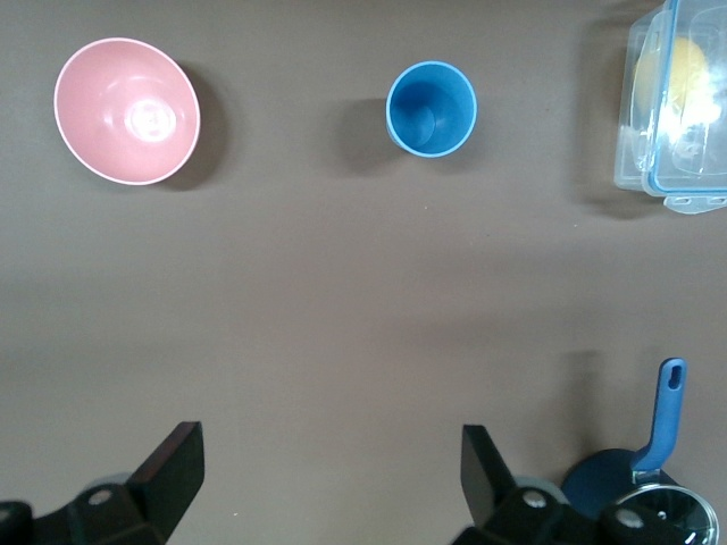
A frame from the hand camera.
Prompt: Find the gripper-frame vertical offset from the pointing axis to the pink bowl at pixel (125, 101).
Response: 20.5 centimetres up

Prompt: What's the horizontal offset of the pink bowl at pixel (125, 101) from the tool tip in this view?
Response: 23.8 centimetres left

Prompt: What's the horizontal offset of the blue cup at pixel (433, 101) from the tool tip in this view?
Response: 8.7 centimetres right

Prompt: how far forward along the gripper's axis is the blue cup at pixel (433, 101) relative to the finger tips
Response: Around 33.9 centimetres

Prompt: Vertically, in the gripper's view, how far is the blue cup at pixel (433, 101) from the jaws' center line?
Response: 21.0 centimetres up

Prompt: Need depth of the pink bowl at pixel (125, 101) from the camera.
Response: Around 45.5 centimetres

